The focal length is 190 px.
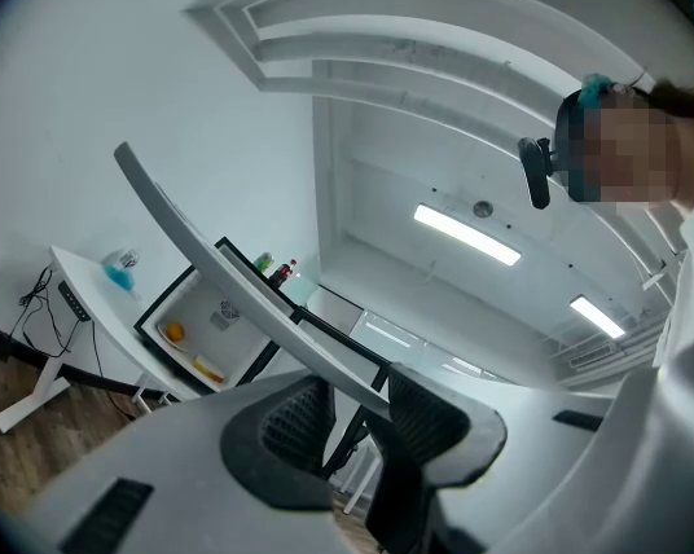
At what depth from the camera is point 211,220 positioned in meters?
1.081

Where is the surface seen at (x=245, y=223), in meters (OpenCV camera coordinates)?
(-0.772, -0.397, 1.356)

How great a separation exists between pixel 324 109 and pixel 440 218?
64.80 inches

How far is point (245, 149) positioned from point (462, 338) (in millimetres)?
3485

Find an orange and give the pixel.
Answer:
(172,333)

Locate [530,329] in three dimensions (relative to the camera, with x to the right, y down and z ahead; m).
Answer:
(3.277, 1.013, 2.661)

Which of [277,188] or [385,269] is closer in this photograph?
[277,188]

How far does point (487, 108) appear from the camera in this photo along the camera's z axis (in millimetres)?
1165

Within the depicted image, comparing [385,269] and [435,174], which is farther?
[385,269]

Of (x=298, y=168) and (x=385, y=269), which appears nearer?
(x=298, y=168)

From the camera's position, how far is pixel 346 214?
10.301 feet

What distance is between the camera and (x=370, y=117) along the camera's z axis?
1833mm

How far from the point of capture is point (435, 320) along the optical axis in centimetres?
285.0

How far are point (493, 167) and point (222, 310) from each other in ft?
8.375

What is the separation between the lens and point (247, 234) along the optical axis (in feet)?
4.690

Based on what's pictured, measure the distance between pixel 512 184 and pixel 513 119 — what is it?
2.237ft

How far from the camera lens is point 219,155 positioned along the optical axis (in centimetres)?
91.8

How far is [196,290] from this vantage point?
2.326 feet
